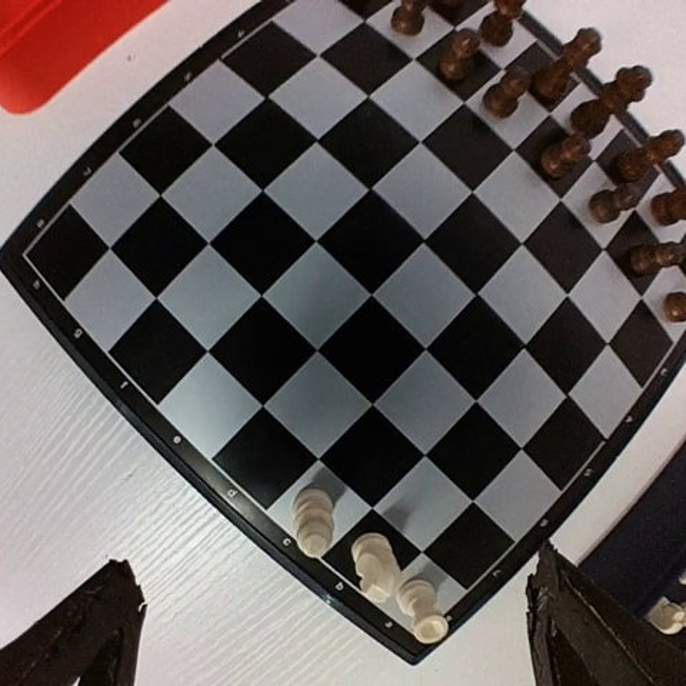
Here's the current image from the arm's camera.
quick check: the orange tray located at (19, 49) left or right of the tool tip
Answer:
left
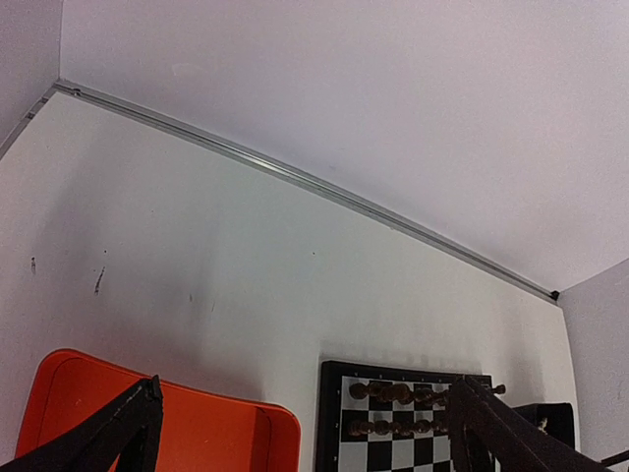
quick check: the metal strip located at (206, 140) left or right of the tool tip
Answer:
left
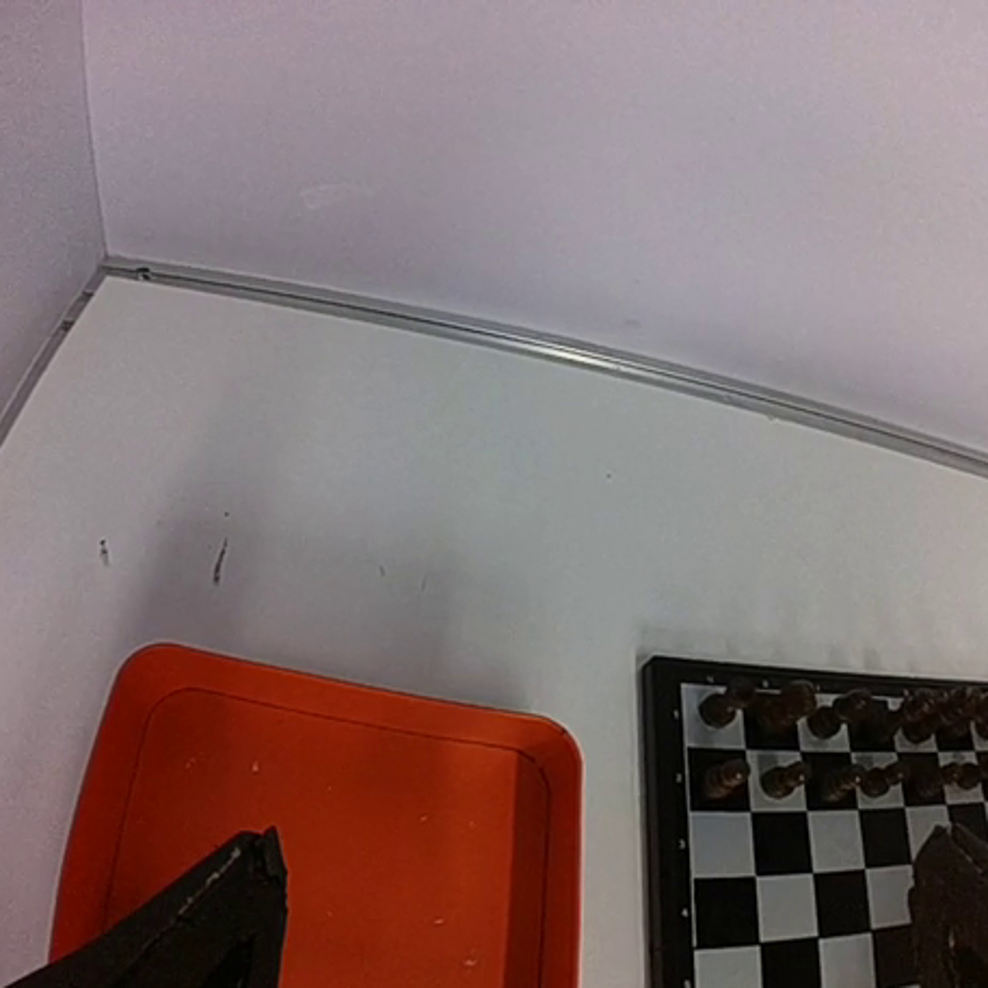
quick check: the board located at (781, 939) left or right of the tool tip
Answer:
right
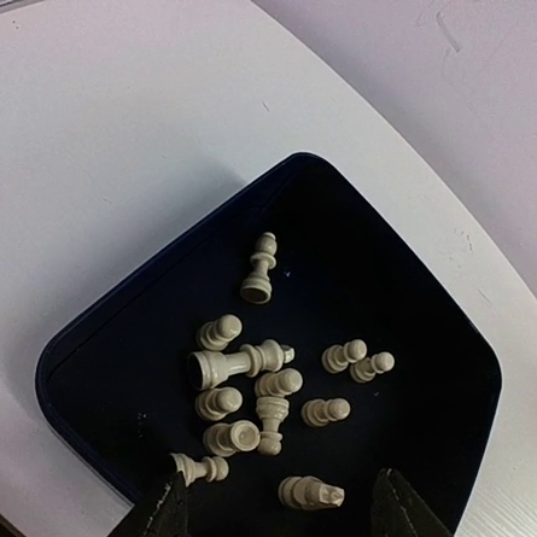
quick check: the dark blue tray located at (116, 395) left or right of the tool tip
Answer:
left
